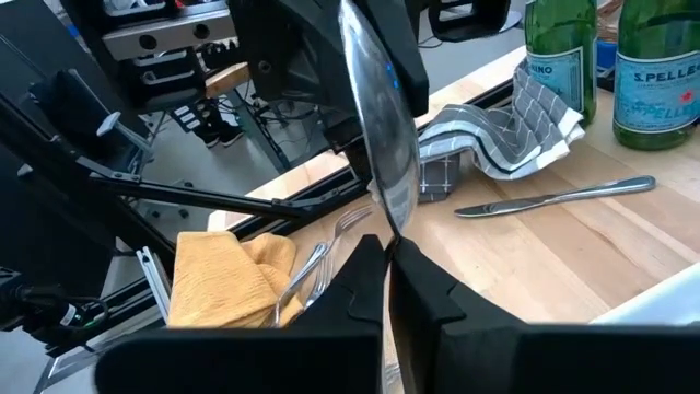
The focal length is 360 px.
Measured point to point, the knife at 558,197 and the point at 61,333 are 79.4 centimeters apart.
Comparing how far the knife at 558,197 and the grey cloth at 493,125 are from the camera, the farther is the grey cloth.
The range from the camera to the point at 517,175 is 44.4 centimeters.
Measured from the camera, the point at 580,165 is 45.6 centimeters away.
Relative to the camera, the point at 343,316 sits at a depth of 6.2 centimeters.
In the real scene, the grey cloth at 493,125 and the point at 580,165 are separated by 12.3 centimeters, point to point.
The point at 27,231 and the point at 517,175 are 268.8 centimeters apart.
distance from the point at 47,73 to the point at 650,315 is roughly 367.3 centimeters
